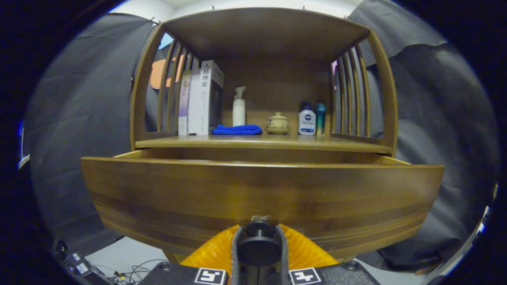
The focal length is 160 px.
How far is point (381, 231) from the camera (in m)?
0.152
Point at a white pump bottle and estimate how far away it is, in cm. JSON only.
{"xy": [239, 107], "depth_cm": 53.1}
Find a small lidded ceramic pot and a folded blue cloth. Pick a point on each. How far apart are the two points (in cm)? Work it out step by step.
Small lidded ceramic pot: at (277, 122), depth ≈ 50.9 cm
Folded blue cloth: at (237, 129), depth ≈ 45.5 cm
Difference across the image ≈ 12.7 cm
Depth difference = 50.9 - 45.5 = 5.4 cm
Straight-line distance = √(difference across the image² + depth difference²) = √(12.7² + 5.4²) = 13.8 cm
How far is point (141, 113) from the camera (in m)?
0.261
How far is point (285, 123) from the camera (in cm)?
51.5
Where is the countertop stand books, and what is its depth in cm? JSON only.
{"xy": [199, 99], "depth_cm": 40.9}
